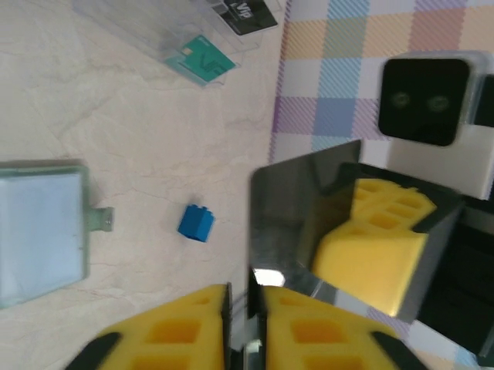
Prompt: alignment move for the teal card near <202, 61>?
Response: Left 1.8 in / up 1.9 in.

Prompt: How far left or right should I steer the arm to line up with the dark card near <247, 15>?
Response: Right 0.2 in.

Prompt: Estimate how much forward motion is left before the fingertips draw level with the dark card near <247, 15>.
Response: 11.9 in.

Prompt: What's the remaining forward stroke to the teal card near <202, 61>?
Response: 12.4 in.

